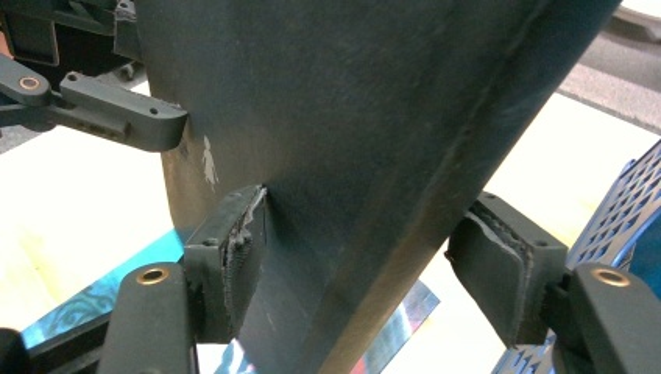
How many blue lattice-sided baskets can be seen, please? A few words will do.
One blue basket.
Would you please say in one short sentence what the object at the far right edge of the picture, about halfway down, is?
It is a blue plastic basket with a lattice of holes.
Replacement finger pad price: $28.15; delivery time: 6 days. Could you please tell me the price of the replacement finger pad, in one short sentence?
The replacement finger pad costs $28.15.
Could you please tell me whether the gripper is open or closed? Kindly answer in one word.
Open
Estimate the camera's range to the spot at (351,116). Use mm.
By my estimate, the spot at (351,116) is 61 mm from the camera.
